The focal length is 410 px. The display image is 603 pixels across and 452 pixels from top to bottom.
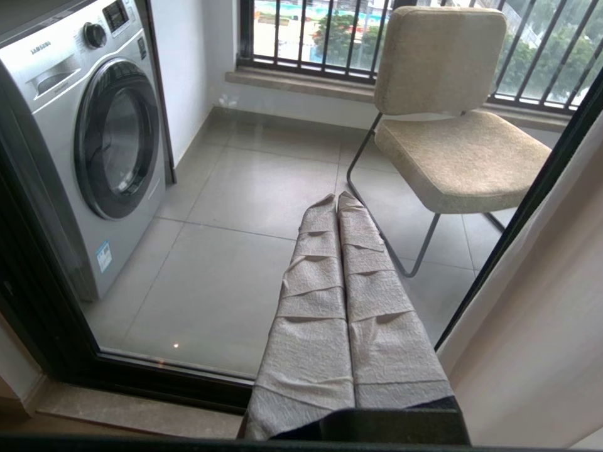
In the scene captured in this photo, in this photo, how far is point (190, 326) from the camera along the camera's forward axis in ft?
4.229

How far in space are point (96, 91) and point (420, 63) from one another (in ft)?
3.538

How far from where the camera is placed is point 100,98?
1.049 metres

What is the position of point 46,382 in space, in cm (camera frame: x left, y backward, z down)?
(68.1, -107.7, 42.1)

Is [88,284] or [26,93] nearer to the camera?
[26,93]

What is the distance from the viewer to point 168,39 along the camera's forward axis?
146.2cm

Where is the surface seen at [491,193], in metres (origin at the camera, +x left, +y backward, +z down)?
(-0.597, -1.256, -0.099)

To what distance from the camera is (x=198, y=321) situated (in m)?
1.305

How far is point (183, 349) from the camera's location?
1232mm

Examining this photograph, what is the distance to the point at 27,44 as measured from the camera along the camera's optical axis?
2.717ft

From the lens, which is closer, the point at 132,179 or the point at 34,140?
the point at 34,140

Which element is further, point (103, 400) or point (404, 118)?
point (404, 118)

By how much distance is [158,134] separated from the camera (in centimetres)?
141.1

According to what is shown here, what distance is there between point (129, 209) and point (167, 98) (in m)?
0.481

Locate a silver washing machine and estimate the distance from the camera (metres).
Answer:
(81, 139), 0.996 metres

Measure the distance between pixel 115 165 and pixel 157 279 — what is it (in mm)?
423

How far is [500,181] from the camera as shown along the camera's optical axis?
1298 millimetres

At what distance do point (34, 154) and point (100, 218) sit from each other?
30.5 cm
